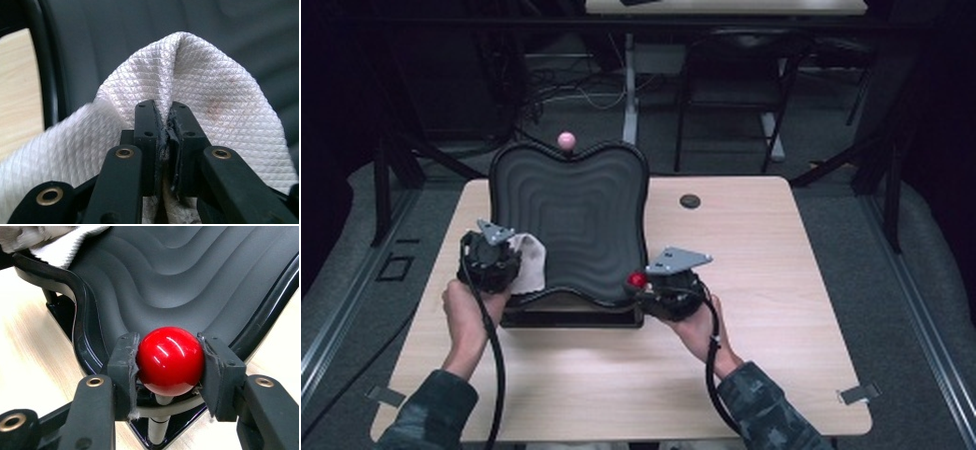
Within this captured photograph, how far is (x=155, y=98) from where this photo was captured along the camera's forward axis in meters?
0.122

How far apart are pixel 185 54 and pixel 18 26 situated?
153.0cm

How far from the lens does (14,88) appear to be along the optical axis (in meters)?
0.320

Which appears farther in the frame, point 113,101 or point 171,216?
point 113,101

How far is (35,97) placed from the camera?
30.6cm

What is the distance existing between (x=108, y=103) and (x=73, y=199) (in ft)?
0.260

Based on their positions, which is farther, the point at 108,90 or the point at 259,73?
the point at 259,73

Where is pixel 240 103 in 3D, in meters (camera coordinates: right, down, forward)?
(0.053, -0.005, 0.129)

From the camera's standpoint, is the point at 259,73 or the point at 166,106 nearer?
the point at 166,106

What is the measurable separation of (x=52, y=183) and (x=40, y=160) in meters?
0.053

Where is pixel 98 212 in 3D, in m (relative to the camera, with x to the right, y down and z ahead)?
(-0.011, 0.023, 0.049)

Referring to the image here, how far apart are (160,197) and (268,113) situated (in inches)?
2.94

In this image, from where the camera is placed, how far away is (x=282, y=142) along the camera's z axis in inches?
4.62

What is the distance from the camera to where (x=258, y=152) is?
0.117m

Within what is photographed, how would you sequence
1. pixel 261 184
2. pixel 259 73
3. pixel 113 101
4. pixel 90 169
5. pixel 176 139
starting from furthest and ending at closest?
1. pixel 259 73
2. pixel 113 101
3. pixel 90 169
4. pixel 176 139
5. pixel 261 184

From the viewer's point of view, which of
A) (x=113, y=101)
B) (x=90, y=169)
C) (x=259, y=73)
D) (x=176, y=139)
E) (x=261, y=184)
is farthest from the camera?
(x=259, y=73)

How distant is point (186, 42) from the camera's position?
0.125 metres

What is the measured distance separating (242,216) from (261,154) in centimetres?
7.7

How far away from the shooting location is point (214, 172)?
0.065m

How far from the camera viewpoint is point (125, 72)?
133 mm

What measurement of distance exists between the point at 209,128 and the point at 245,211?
8.4 cm

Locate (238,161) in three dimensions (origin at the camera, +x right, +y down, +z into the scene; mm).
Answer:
(27, 15, 69)

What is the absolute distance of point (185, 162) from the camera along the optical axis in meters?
0.082
